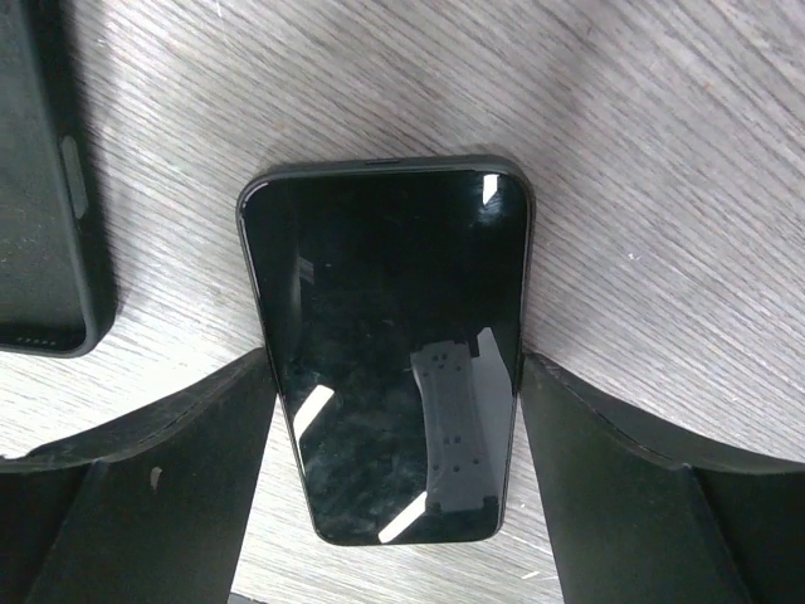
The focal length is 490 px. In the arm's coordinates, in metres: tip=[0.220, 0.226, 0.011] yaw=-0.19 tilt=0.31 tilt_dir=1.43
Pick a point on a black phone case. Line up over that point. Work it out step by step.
Black phone case: pixel (57, 296)
Going straight down, the gripper lands at: (395, 360)
Gap right in the image ≈ -0.093 m
Gap up in the image ≈ 0.024 m
Image right, in the arm's axes = (cos(yaw), sin(yaw)) = (cos(-0.19), sin(-0.19)) = (0.982, -0.189)
Image up, in the arm's axes = (-sin(yaw), cos(yaw)) = (0.189, 0.982)
Move = gap right * image right + gap up * image up = -0.093 * (0.982, -0.189) + 0.024 * (0.189, 0.982) = (-0.087, 0.041) m
Goal = tip + move = (0.220, 0.226) + (-0.087, 0.041) = (0.133, 0.267) m
Length of the move = sqrt((-0.087)^2 + 0.041^2) = 0.096 m
Lined up before the move (within 0.02 m)? 0.096 >= 0.02, so no
